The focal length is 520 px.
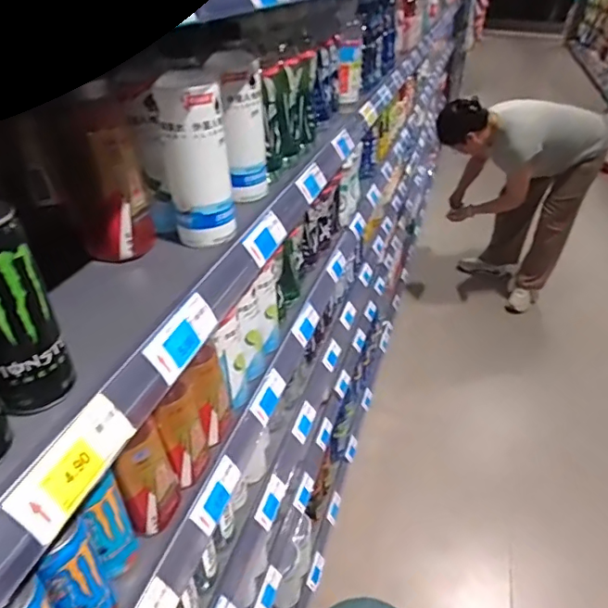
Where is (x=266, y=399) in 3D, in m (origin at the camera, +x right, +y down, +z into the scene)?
(-0.059, 0.149, 0.818)

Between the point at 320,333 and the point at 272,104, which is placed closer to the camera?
the point at 272,104

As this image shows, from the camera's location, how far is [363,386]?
1937mm

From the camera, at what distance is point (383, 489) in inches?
61.56

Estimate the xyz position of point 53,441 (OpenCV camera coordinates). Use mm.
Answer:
(-176, 96, 366)

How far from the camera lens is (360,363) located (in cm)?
187.8

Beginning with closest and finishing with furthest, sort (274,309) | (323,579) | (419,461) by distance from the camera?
1. (274,309)
2. (323,579)
3. (419,461)

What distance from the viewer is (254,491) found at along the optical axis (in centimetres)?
96.2

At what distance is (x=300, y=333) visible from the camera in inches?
36.92

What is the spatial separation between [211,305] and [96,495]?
21.1 cm

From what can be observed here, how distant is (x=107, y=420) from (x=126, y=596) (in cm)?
28.1

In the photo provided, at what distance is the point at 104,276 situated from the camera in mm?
566

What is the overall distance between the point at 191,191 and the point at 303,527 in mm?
1022

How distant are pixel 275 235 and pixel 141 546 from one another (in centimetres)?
40.4

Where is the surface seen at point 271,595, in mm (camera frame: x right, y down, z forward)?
(-71, 625, 1119)

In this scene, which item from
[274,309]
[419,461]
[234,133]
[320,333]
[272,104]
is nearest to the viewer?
[234,133]

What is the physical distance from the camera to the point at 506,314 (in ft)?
8.834

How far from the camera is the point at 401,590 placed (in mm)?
1453

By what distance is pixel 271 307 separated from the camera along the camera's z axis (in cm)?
83.5

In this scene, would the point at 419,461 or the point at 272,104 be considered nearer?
the point at 272,104

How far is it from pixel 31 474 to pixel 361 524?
4.458ft

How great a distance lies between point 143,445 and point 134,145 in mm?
315

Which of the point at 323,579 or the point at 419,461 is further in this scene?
the point at 419,461
